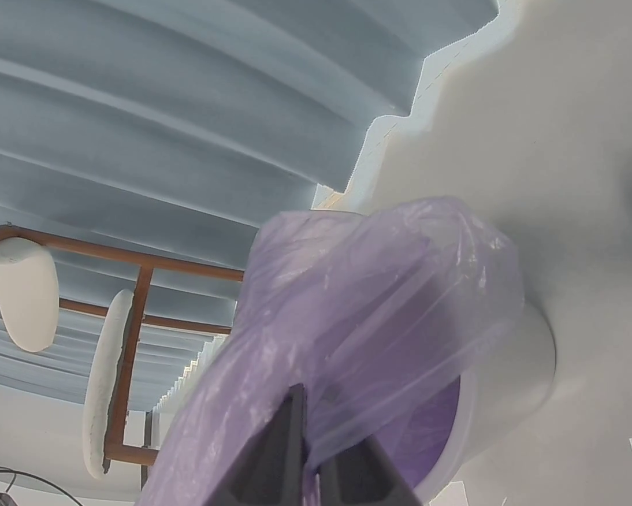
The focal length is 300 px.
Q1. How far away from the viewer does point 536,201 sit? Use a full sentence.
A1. The distance between the lens and point 536,201 is 32.1 cm.

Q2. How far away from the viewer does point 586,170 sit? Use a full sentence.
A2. The distance between the lens and point 586,170 is 26.9 cm.

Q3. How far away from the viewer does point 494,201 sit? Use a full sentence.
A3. The distance between the lens and point 494,201 is 37.3 cm.

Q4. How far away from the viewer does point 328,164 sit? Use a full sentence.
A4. The distance between the lens and point 328,164 is 60.4 cm.

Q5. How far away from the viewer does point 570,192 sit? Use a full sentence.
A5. The distance between the lens and point 570,192 is 28.4 cm.

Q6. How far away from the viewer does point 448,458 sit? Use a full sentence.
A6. The distance between the lens and point 448,458 is 12.9 cm.

